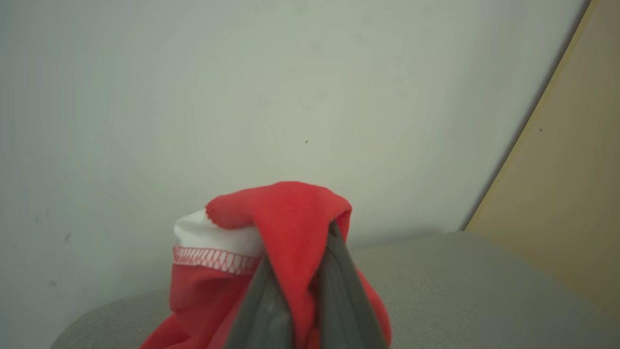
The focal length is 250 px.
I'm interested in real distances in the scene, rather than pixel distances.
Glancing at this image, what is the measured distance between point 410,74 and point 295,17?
239 mm

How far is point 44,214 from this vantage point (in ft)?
1.11

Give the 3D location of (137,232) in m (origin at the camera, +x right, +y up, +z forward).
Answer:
(-0.289, -0.097, 0.405)

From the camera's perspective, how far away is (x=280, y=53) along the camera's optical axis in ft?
1.21

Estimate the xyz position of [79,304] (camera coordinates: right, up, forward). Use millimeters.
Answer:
(-418, -234, 416)

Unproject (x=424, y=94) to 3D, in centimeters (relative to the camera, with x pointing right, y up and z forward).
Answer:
(23.0, 16.0, 49.7)

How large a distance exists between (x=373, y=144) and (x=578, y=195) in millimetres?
561

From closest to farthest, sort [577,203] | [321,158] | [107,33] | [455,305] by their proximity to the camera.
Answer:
[107,33] → [455,305] → [321,158] → [577,203]

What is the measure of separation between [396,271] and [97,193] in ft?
1.58

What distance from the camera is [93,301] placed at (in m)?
0.42

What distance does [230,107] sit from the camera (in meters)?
0.38

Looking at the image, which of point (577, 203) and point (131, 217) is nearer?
point (131, 217)

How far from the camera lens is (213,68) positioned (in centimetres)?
34.7

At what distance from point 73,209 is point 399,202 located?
25.27 inches

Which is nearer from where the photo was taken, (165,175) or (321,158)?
(165,175)

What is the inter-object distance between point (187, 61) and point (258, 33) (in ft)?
0.33

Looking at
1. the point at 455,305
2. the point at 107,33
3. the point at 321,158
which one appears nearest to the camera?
the point at 107,33

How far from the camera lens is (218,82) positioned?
1.171ft

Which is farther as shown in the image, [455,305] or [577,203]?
[577,203]

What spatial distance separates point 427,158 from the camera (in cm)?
58.8

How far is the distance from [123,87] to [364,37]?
35.2cm

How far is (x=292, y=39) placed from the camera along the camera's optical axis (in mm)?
367

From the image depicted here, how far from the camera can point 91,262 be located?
1.294ft
